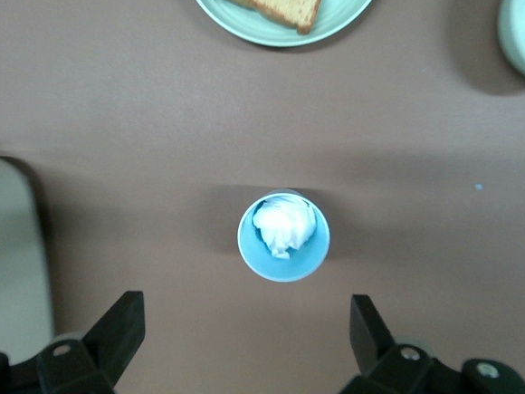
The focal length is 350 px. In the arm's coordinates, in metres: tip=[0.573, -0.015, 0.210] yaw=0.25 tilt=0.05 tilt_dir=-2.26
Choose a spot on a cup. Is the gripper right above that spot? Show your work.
Cup: pixel (304, 262)
Where the gripper would land: (265, 225)
Offset right in the picture: about 0.035 m
Offset up in the picture: about -0.030 m
Picture right, in the arm's axes = (cos(yaw), sin(yaw)) = (cos(0.25), sin(0.25)) = (0.969, 0.247)
Picture up, in the arm's axes = (-sin(yaw), cos(yaw)) = (-0.247, 0.969)
Move = offset right * picture right + offset up * picture up = 0.035 * (0.969, 0.247) + (-0.030) * (-0.247, 0.969) = (0.041, -0.020) m
New position = tip + move = (0.573, -0.015) + (0.041, -0.020) = (0.614, -0.035) m
Distance to move = sqrt(0.041^2 + (-0.020)^2) = 0.046 m
Lined up (within 0.02 m)? 0.046 >= 0.02, so no
